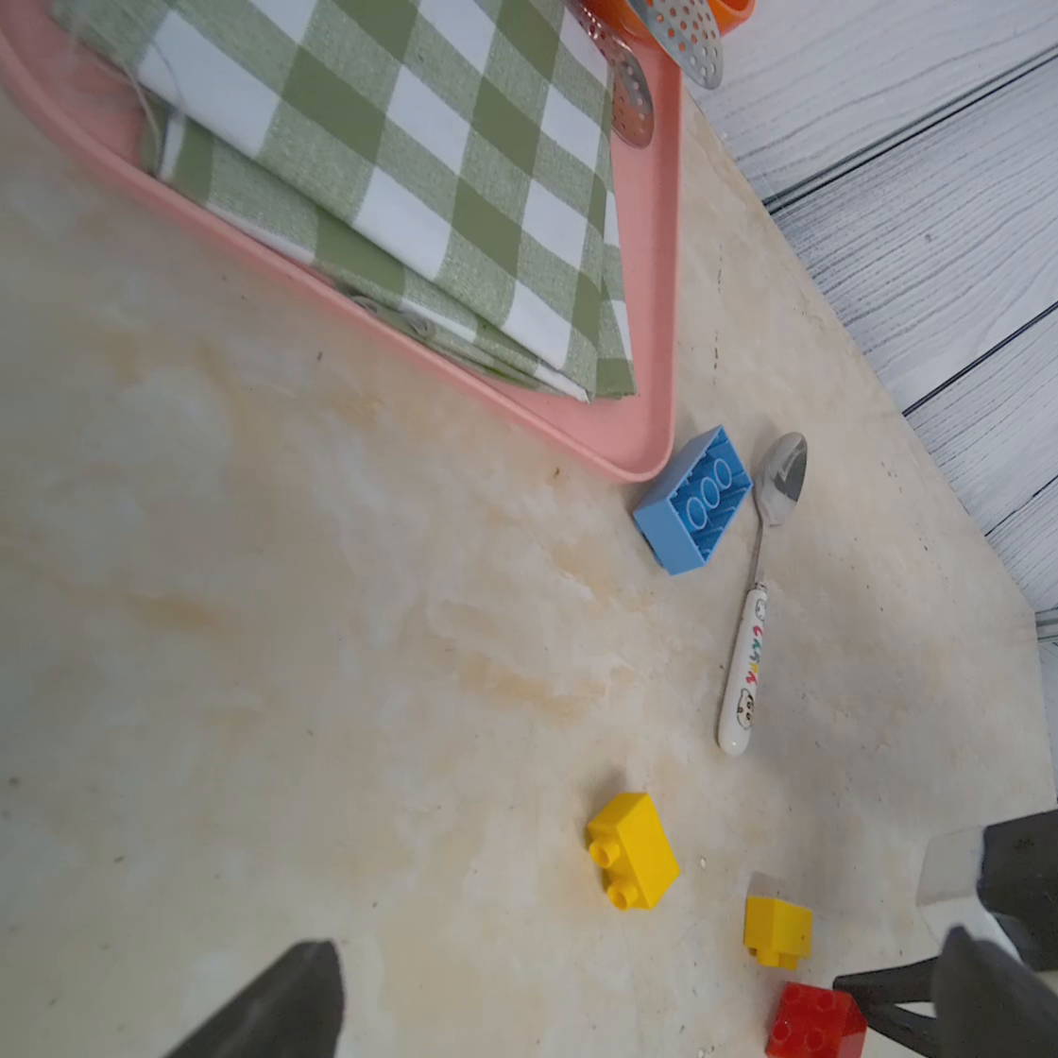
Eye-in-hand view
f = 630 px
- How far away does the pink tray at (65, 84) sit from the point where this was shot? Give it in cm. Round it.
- Approx. 14 cm
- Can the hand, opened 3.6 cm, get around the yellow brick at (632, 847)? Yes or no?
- Yes
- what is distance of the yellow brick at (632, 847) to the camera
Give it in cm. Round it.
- Approx. 22 cm
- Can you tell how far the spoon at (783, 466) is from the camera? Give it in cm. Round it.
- Approx. 36 cm
